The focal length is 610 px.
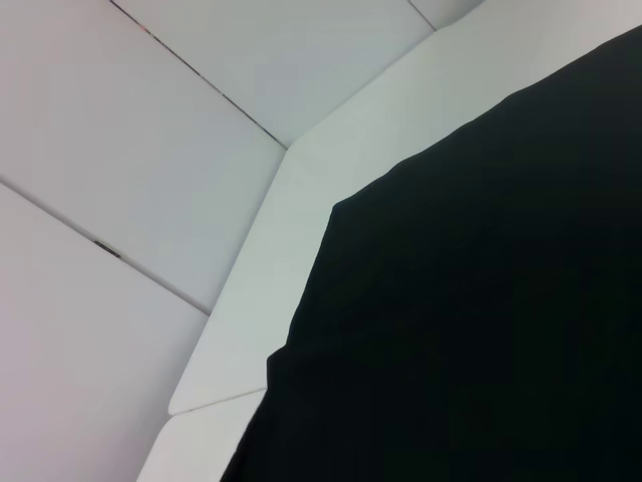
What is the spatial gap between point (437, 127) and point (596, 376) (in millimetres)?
436

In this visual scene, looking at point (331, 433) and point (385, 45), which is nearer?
point (331, 433)

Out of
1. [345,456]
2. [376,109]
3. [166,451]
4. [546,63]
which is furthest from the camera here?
[376,109]

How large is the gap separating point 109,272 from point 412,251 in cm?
50.7

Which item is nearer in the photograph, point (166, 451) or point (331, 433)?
point (331, 433)

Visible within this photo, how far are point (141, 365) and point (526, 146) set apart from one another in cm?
62.2

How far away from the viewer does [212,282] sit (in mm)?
1013

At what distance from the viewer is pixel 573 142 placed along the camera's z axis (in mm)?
511

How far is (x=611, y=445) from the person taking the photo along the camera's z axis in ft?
1.070

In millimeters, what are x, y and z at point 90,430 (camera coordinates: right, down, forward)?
(-316, 251, 821)

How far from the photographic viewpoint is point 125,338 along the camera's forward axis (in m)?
0.890

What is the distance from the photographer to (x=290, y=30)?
996mm

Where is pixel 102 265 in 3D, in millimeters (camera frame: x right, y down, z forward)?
(-330, 34, 900)

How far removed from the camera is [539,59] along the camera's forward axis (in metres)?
0.644

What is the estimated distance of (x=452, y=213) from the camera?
58.9cm

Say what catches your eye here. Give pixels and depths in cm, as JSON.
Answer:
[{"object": "shirt", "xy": [480, 320], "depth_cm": 46.4}]

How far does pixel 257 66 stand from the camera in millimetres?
1072

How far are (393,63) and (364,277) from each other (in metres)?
0.489
